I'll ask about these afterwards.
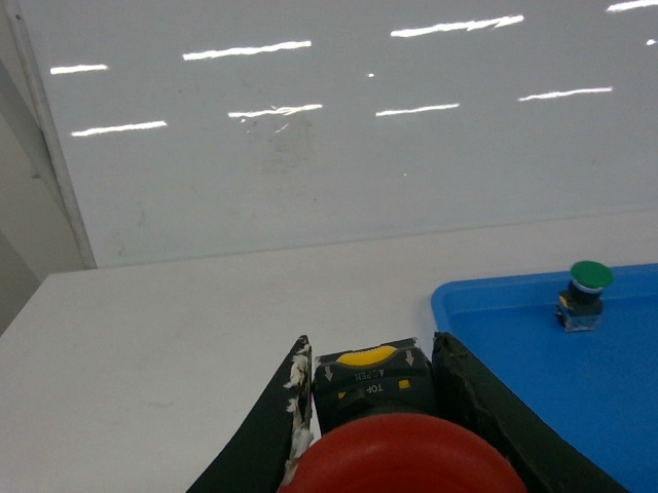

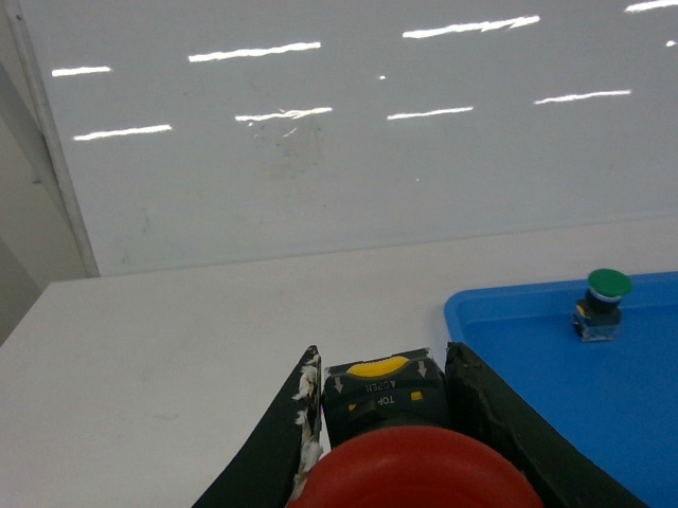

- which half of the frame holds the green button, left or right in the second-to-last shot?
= right
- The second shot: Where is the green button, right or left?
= right
